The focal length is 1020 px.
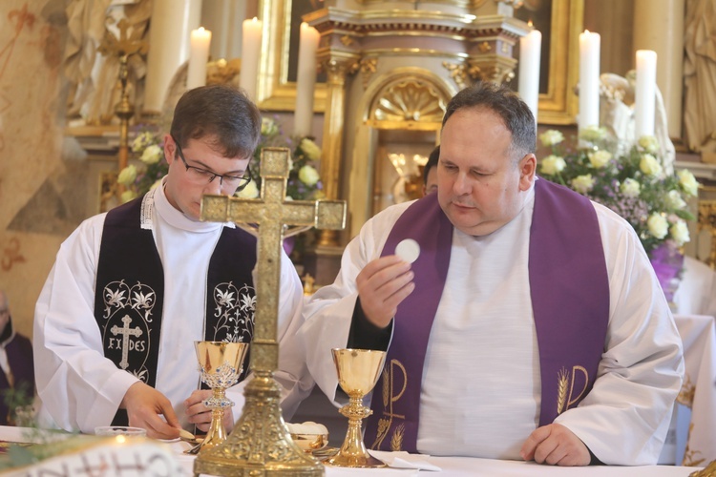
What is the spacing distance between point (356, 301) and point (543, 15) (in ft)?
18.1

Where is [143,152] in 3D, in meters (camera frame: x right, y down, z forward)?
(-1.25, -0.50, 5.95)

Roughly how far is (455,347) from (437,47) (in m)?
3.73

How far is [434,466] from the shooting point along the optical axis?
240cm

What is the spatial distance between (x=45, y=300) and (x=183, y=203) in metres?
0.51

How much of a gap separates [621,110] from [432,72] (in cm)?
119

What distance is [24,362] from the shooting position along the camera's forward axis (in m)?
6.41

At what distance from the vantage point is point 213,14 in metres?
7.98

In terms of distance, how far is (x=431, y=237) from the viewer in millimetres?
3361

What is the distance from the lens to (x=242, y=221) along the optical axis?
198cm

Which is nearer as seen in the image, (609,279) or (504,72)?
(609,279)

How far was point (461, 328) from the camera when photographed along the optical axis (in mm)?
3076

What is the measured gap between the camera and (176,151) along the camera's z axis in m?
3.19

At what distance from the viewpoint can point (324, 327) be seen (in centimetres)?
287

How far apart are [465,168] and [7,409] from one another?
142 inches

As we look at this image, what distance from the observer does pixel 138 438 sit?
1.54 m

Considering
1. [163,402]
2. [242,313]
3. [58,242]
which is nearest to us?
[163,402]

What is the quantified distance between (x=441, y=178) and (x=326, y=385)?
0.74 m

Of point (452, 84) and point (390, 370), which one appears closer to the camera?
point (390, 370)

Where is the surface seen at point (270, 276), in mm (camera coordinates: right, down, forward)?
(-165, 71, 1935)

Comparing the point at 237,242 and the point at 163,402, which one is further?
the point at 237,242

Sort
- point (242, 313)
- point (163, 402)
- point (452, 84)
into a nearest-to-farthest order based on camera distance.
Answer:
point (163, 402) < point (242, 313) < point (452, 84)

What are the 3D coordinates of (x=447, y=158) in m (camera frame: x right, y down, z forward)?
(0.27, -0.24, 3.07)
